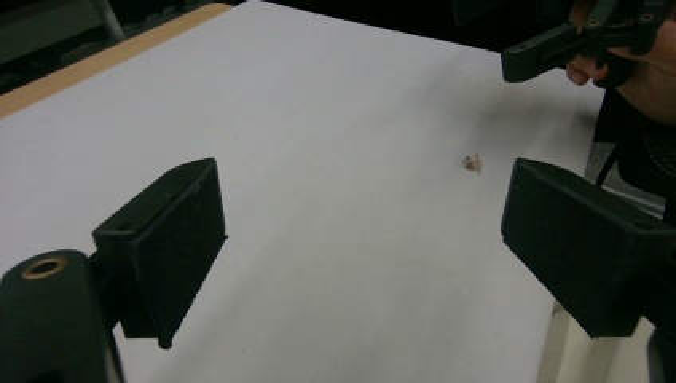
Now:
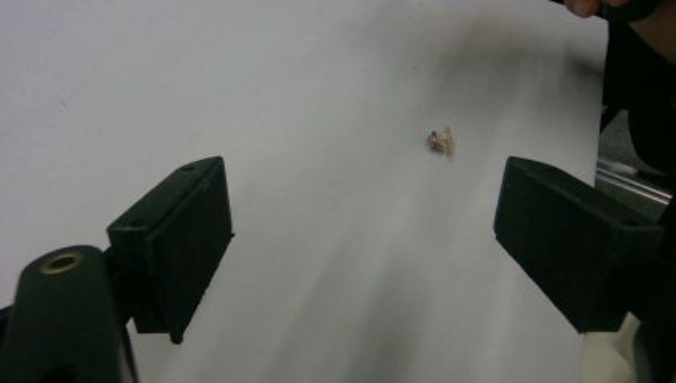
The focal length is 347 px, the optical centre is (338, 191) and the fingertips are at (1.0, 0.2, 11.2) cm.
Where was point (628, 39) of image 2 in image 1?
[617, 98]
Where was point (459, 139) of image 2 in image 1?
[486, 163]
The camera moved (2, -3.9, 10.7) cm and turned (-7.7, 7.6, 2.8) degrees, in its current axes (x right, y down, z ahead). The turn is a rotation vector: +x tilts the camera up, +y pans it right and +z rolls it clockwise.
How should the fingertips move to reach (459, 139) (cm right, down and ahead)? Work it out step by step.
In image 1: (486, 163)
Lens distortion: small
Without the rotation = (486, 163) rotated by (7.7, -7.6, -2.8) degrees = (434, 112)
Parallax in y = 112 - 139 = -27 px
Pixels from centre = 112 - 191 = -79 px
Depth = (focal length · move down - pixels from centre · move ahead) / parallax = (347 · (-3.9) - (-79) · 10.7) / (-27) = (-1353.3 - (-845.3)) / (-27) = -508 / (-27) = 18.8 cm
Right of the camera = (x - centre x) · depth / focal length = (459 - 338) · 18.8 / 347 = 6.6 cm
Down from the camera = (y - centre y) · depth / focal length = (139 - 191) · 18.8 / 347 = -2.8 cm
From the fingertips = (right, down, depth) - fingertips = (6.6, -2.8, 18.8) - (1.0, 0.2, 11.2) = (5.6, -3.0, 7.6) cm
Would closing now pinch that exact spot? no
